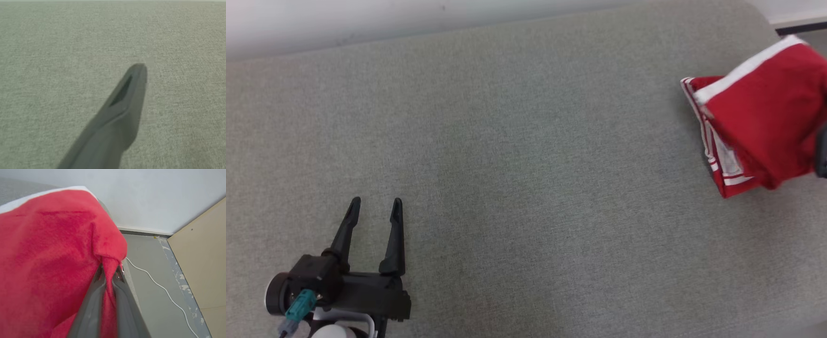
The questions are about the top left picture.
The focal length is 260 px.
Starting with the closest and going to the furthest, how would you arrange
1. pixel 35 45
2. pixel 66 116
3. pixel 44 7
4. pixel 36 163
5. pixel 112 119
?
pixel 112 119, pixel 36 163, pixel 66 116, pixel 35 45, pixel 44 7

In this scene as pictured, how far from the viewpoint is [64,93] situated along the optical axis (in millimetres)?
197

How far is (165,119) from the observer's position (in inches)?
6.74

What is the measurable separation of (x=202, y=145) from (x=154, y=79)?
0.068 meters

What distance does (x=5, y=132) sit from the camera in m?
0.177

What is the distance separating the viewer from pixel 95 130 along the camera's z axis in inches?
3.17

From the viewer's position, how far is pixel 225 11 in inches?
12.24

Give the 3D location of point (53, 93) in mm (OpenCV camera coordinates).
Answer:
(-40, 6, 198)

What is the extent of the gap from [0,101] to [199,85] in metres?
0.140

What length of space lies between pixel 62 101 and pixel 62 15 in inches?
5.78

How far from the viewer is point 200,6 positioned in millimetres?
330

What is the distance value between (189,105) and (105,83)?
6.6 centimetres

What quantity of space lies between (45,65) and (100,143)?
15.8 cm

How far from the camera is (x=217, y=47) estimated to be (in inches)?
9.09

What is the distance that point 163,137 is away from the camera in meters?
0.161

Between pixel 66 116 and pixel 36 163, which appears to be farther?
pixel 66 116

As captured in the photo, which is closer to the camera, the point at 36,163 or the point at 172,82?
the point at 36,163

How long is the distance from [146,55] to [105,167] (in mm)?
162

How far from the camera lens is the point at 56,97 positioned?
19.5 centimetres

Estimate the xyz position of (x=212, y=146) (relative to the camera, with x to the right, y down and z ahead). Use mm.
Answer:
(61, 40, 152)

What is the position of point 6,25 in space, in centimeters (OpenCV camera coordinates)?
(-10.3, -6.0, 28.5)

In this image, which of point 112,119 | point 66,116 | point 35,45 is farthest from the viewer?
point 35,45

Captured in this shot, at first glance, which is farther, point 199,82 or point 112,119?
point 199,82
